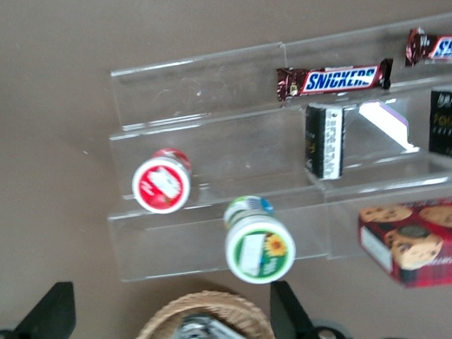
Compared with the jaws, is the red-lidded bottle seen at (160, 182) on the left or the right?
Left, as far as I can tell.
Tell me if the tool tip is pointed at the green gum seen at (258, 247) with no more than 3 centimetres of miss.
no
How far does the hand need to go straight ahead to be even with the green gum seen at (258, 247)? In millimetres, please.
About 109 millimetres along the axis.
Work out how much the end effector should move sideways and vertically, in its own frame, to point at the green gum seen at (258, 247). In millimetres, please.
It's 60 millimetres to the right and 23 millimetres down.
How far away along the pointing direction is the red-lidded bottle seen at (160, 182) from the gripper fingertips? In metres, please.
Still 0.171 metres.
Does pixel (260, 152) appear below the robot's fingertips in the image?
No.
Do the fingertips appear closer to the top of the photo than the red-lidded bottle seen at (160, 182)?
No.
